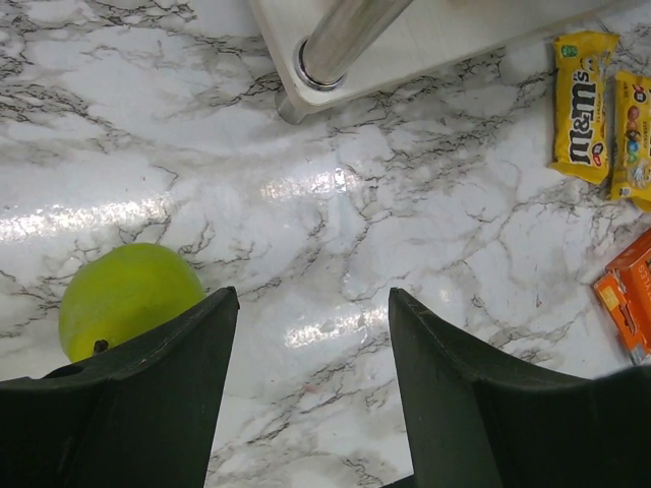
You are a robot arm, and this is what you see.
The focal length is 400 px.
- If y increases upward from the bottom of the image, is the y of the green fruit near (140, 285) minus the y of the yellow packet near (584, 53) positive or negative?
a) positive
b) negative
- b
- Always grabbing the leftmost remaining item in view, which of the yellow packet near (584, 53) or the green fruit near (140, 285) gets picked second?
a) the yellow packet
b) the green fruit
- a
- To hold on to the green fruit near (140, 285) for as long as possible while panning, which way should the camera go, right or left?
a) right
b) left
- b
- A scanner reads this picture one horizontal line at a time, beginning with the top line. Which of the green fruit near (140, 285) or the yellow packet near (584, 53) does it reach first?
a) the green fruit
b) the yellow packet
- b
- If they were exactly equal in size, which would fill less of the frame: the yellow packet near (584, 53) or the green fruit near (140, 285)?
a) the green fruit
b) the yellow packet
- b
